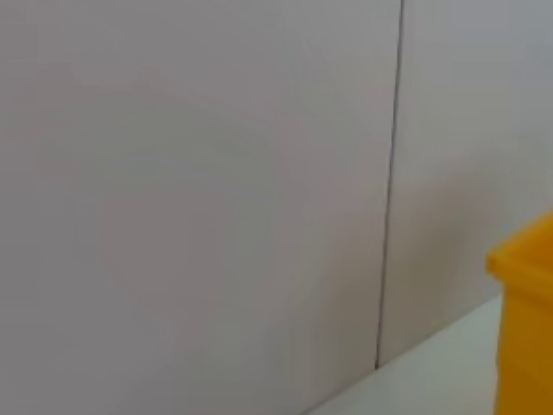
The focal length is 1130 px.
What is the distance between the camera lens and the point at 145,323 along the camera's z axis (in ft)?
1.506

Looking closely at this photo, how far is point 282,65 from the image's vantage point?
0.469 m

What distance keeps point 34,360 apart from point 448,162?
0.251m

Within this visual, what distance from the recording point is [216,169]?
1.510 feet

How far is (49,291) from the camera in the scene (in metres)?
0.417

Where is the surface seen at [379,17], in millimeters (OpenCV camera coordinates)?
(46, -84, 505)

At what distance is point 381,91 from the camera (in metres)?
0.522

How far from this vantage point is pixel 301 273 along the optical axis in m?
0.522

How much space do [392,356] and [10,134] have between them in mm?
285

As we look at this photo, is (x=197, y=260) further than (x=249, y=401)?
No

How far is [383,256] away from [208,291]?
0.122 metres

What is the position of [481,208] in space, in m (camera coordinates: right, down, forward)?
(0.114, 0.000, 0.623)

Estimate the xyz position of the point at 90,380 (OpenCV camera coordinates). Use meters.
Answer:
(-0.072, 0.068, 0.447)

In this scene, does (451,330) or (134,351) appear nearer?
(134,351)

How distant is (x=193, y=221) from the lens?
0.460 metres

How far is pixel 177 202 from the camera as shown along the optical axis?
451 mm

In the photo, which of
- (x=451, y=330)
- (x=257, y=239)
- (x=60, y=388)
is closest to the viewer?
(x=60, y=388)

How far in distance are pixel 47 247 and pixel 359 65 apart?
0.553 feet

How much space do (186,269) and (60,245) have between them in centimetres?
6.7

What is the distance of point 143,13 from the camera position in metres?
0.409

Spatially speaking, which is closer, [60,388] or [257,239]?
[60,388]

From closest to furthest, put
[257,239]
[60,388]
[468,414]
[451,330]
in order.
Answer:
1. [60,388]
2. [257,239]
3. [468,414]
4. [451,330]

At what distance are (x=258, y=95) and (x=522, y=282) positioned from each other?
0.432 ft
